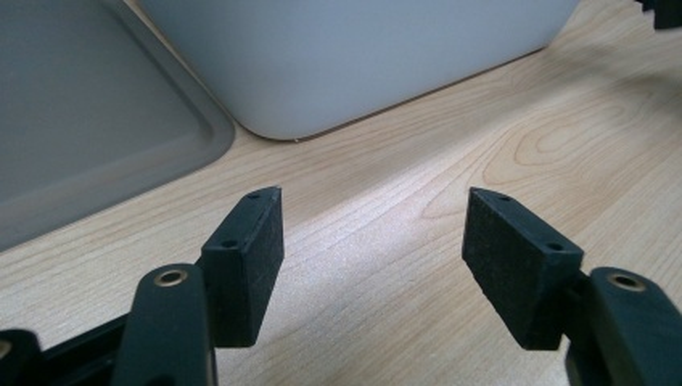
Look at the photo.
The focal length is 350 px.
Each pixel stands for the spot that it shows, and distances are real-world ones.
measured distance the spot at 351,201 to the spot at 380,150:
41mm.
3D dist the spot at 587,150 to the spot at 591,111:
49mm.
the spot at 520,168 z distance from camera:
191mm.
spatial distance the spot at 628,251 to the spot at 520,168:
62mm.
